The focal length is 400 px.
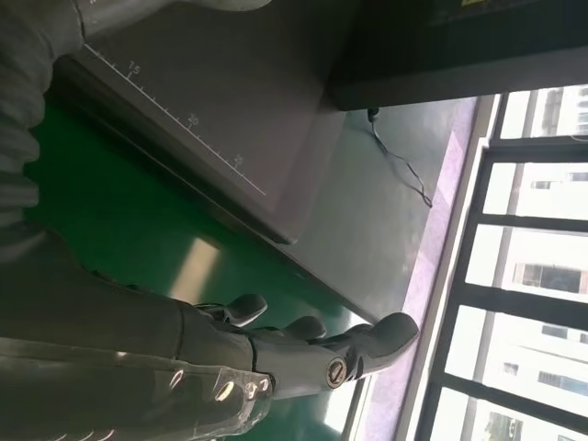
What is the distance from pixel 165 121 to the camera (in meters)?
0.263

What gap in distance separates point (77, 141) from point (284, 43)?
0.183m

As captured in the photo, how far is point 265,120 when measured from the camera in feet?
1.089

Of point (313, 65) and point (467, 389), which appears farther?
point (467, 389)

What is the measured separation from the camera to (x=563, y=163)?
297.0cm

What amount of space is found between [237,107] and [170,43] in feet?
0.216

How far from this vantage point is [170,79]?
0.860 feet

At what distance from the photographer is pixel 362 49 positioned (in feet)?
1.251

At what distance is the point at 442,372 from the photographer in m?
2.619

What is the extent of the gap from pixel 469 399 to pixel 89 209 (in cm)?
283.6

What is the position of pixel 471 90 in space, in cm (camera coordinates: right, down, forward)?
(14.8, -10.8, 32.4)

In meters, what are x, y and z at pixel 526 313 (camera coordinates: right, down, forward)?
(1.589, 0.636, 2.609)

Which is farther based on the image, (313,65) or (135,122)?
(313,65)

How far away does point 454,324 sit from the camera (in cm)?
276.1

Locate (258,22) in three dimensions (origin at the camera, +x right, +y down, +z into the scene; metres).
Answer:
(-0.028, -0.157, 0.316)

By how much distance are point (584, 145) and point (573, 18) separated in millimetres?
3317

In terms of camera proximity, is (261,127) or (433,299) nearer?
(261,127)

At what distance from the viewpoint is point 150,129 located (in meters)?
0.258

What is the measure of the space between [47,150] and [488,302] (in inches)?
117.65

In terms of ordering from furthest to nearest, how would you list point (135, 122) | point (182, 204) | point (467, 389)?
point (467, 389) → point (182, 204) → point (135, 122)

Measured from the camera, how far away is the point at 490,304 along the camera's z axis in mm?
2730

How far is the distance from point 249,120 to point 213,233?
124 mm

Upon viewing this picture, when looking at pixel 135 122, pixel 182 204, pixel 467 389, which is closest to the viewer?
pixel 135 122
